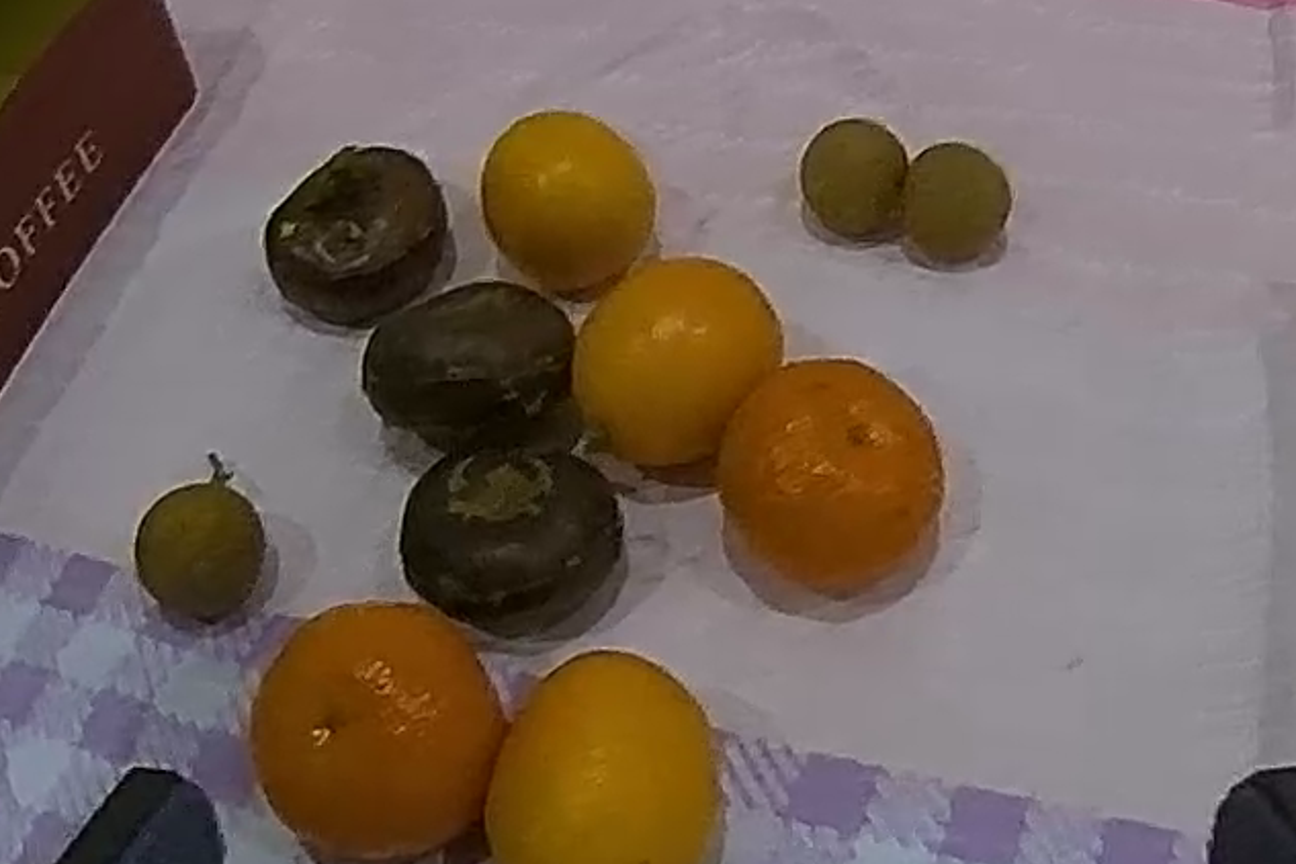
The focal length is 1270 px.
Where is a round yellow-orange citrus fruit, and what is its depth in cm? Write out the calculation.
Pixel: (602, 813)
Opposite edges: (498, 754), (720, 820)
Apparent size = sqrt((720 - 498)^2 + (820 - 754)^2) = 232 px
Real size ≈ 3.3 cm
Distance = focal length * real size / apparent size = 1270 * 3.3 / 232 = 18.1 cm
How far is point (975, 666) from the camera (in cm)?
21.2
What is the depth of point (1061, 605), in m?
0.22
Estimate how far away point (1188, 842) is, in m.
0.19
